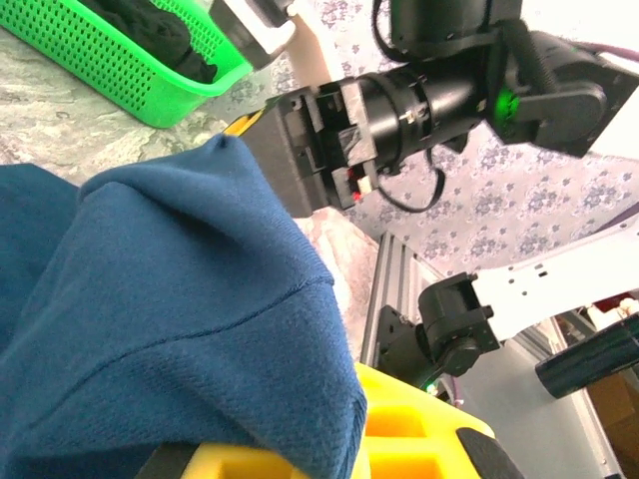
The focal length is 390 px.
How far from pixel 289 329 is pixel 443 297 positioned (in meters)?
0.382

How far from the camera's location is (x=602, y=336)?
2.246ft

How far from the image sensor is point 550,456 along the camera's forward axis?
59.3cm

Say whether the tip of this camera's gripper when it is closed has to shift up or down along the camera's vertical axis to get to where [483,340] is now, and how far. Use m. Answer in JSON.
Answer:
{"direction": "down", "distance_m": 0.068}

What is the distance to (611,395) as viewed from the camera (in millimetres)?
2321

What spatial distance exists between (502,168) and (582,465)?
0.507 meters

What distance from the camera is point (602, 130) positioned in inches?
9.78

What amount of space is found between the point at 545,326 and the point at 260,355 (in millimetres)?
1086

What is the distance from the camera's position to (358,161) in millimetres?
200

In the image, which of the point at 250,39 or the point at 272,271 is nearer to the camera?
the point at 272,271

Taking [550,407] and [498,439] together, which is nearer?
[498,439]

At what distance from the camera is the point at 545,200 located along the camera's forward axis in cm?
66.8

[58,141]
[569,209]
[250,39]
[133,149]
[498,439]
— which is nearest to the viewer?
[250,39]

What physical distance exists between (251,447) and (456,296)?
0.388m

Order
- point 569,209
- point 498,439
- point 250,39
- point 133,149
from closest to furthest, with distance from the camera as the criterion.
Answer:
point 250,39, point 133,149, point 498,439, point 569,209

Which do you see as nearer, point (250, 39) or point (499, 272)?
point (250, 39)

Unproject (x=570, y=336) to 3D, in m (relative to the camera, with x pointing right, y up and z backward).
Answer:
(0.706, -0.277, -1.112)

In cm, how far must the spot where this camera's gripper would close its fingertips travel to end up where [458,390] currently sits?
52.9

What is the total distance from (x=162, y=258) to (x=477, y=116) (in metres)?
0.236

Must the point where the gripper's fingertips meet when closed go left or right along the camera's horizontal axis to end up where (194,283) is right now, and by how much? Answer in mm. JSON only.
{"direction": "left", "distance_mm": 27}

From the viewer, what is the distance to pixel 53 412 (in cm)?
6.9

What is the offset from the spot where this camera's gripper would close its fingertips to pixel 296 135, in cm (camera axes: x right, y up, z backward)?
(-1.6, 8.9, -11.0)

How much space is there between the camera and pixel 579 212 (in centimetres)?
66.7

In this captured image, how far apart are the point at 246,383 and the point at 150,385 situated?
17mm

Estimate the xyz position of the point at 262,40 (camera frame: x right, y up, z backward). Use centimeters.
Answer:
(-3.2, 10.4, -20.3)

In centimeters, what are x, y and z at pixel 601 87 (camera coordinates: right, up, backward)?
(16.4, 9.0, -22.9)

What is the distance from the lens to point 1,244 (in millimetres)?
277
